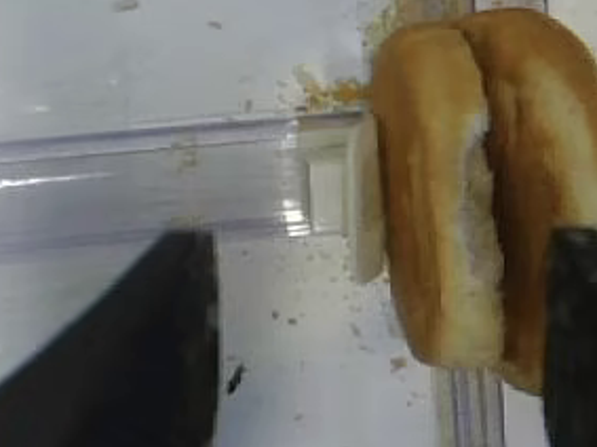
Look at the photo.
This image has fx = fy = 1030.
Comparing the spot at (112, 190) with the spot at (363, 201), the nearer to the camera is the spot at (363, 201).
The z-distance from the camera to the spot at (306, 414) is 31.6 cm.
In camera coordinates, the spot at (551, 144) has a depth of 21.0 cm.
